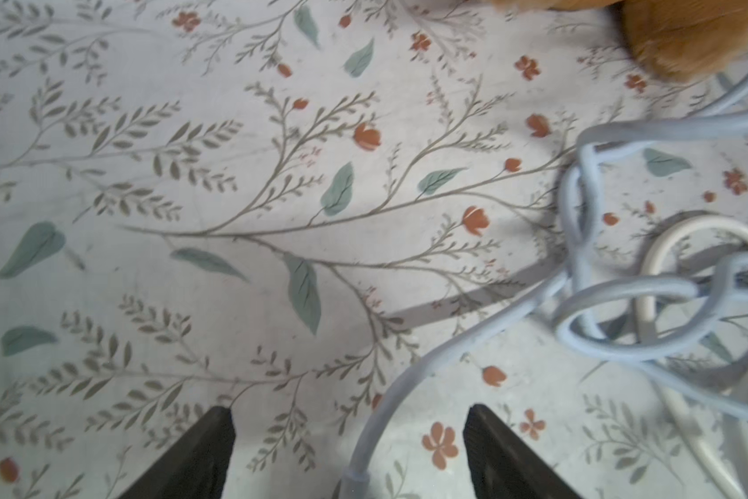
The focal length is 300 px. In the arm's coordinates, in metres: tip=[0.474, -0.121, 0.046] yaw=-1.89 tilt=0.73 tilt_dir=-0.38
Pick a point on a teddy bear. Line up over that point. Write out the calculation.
Teddy bear: at (686, 28)
Going straight down, the gripper lands at: (352, 398)
Offset right in the image ≈ 0.189 m
Offset up in the image ≈ 0.180 m
Image right, in the arm's axes = (cos(yaw), sin(yaw)) = (cos(-1.89), sin(-1.89)) = (-0.314, -0.949)
Image up, in the arm's axes = (-sin(yaw), cos(yaw)) = (0.949, -0.314)
Move = offset right × image right + offset up × image up = 0.189 × (-0.314, -0.949) + 0.180 × (0.949, -0.314) = (0.111, -0.236) m
Goal = tip + move = (0.474, -0.121) + (0.111, -0.236) = (0.585, -0.357) m
Length of the move = √(0.111² + (-0.236)²) = 0.261 m
Already lined up (within 0.02 m)? 0.261 ≥ 0.02, so no
